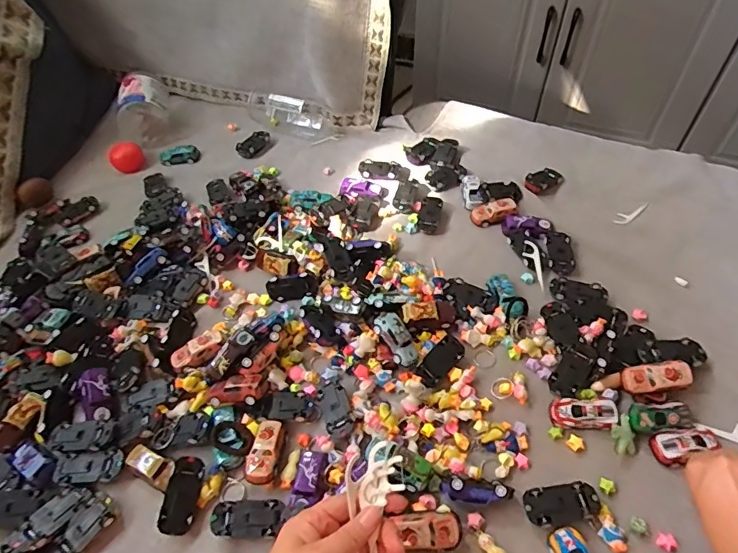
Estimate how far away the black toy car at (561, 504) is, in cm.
43.1
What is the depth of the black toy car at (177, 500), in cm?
44.5
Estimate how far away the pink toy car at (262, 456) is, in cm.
46.3
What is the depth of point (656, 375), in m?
0.469
